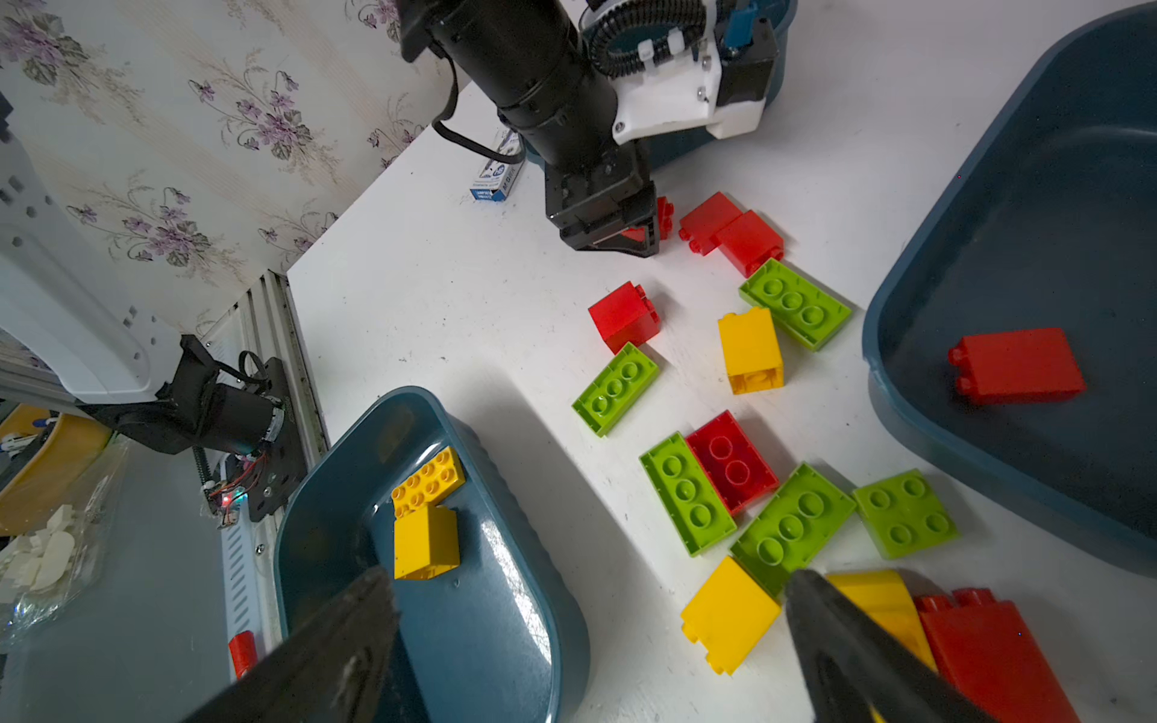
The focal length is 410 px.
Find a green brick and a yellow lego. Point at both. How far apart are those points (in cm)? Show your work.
Green brick: pixel (696, 510), depth: about 24.6 cm
Yellow lego: pixel (729, 616), depth: about 19.9 cm
Difference in the image plane: about 3.2 cm
Depth difference = 24.6 - 19.9 = 4.7 cm
Distance = sqrt(difference in the image plane^2 + depth difference^2) = sqrt(3.2^2 + 4.7^2) = 5.7 cm
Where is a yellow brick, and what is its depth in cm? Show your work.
Position in the image: (423, 531)
Opposite edges: (394, 543), (458, 541)
Span in pixels = sqrt((458 - 394)^2 + (543 - 541)^2) = 64 px
Actual span: about 4.4 cm
Depth = focal length * actual span / span in pixels = 410 * 4.4 / 64 = 28.2 cm
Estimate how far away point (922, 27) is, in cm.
32.7
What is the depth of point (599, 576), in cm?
26.2
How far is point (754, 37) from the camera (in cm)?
22.9
